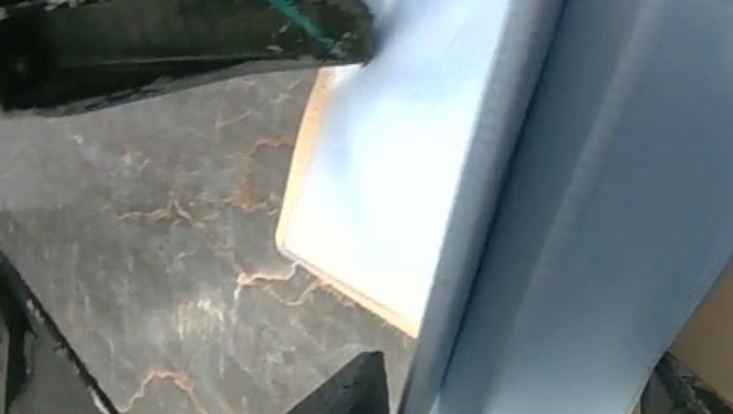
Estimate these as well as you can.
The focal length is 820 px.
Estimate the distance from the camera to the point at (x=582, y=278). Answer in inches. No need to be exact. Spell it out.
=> six inches
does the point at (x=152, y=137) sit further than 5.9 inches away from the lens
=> yes
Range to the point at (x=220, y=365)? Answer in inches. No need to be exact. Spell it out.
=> eleven inches
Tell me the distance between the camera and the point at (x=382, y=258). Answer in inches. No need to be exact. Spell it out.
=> eight inches
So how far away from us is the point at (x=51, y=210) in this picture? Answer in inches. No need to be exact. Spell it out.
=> fifteen inches
